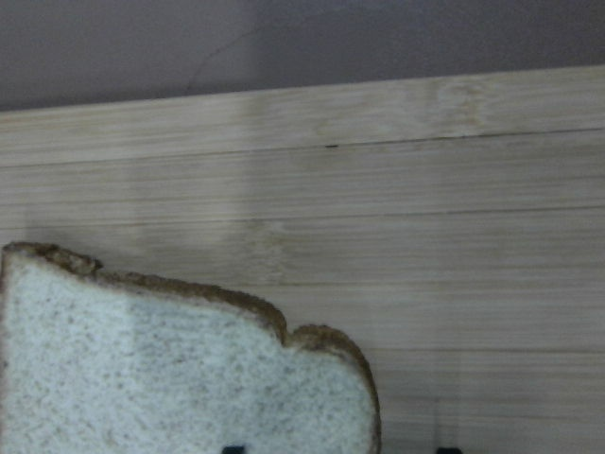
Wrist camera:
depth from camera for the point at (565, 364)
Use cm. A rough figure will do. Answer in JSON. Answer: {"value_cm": 14}
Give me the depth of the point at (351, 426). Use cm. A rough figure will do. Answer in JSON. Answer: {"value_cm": 14}
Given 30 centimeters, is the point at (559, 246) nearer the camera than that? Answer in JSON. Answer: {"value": true}
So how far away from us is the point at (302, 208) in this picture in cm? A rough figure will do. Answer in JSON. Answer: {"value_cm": 14}
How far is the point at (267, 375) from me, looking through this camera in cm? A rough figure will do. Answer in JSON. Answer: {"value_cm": 14}
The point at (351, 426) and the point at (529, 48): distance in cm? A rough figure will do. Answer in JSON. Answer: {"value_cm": 13}
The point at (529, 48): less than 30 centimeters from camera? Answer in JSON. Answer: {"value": true}
